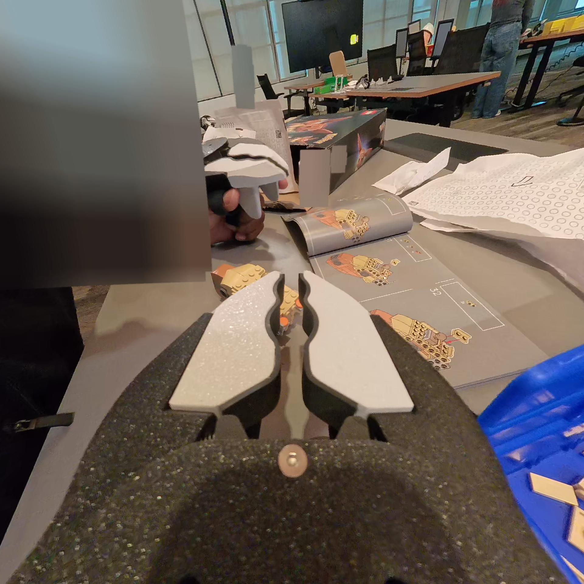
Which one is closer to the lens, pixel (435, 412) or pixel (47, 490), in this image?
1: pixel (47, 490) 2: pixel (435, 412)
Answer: 2: pixel (435, 412)
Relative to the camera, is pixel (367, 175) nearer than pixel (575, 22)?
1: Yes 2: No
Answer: 1: Yes
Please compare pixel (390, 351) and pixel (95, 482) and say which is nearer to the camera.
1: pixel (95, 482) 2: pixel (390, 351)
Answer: 1: pixel (95, 482)
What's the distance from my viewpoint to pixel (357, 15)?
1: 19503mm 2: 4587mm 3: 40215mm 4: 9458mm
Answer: 2: 4587mm
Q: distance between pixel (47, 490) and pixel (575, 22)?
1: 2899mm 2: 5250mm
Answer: 2: 5250mm
